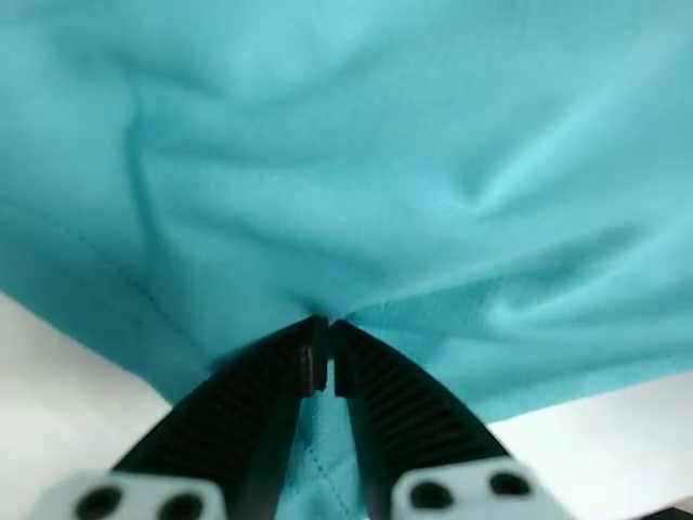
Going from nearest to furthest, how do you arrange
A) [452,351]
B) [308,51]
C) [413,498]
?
[413,498], [308,51], [452,351]

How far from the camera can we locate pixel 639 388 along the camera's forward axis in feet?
0.451

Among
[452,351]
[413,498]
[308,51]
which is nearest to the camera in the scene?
[413,498]

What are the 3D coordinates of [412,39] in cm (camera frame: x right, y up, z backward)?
(1.6, 4.4, -10.2)

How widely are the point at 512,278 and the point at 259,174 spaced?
0.072 m

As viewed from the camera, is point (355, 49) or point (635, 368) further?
point (635, 368)

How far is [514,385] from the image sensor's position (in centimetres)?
14.3

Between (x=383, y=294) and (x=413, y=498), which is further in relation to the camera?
(x=383, y=294)

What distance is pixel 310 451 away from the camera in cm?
14.0

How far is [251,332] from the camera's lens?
13.1 cm

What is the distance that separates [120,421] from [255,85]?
0.101m

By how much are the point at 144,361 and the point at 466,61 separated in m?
0.109

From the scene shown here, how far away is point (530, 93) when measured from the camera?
4.34 inches

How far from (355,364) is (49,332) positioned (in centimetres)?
7.9

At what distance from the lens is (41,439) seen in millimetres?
138

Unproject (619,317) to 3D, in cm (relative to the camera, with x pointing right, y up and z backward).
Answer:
(8.0, -1.8, -13.8)

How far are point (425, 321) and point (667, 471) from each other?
11.3 cm

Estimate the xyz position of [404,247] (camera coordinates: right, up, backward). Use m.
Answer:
(0.017, 0.002, -0.121)

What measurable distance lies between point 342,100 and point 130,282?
0.069m

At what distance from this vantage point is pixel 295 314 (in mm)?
131

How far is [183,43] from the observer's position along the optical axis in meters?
0.099

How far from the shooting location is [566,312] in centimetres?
13.4

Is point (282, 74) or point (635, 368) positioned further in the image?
point (635, 368)
